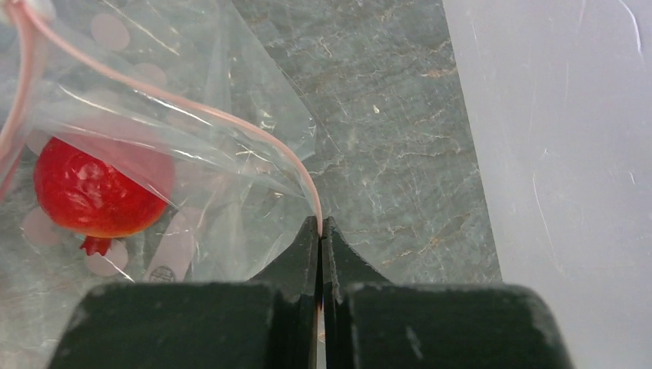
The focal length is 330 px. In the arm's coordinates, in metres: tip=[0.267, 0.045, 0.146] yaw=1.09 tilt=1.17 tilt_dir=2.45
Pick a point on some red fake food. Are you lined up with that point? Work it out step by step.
Red fake food: pixel (94, 201)
Going straight down, the gripper lands at: (246, 241)
Offset right in the image ~ -0.103 m
Offset up in the image ~ 0.017 m
Image right, in the arm's axes = (cos(yaw), sin(yaw)) = (cos(1.09), sin(1.09)) = (0.462, 0.887)
Image up, in the arm's axes = (-sin(yaw), cos(yaw)) = (-0.887, 0.462)
Move = offset right * image right + offset up * image up = -0.103 * (0.462, 0.887) + 0.017 * (-0.887, 0.462) = (-0.063, -0.084) m
Goal = tip + move = (0.267, 0.045) + (-0.063, -0.084) = (0.204, -0.039) m
Distance to move = sqrt((-0.063)**2 + (-0.084)**2) = 0.105 m
Lined up (within 0.02 m)? 0.105 >= 0.02, so no
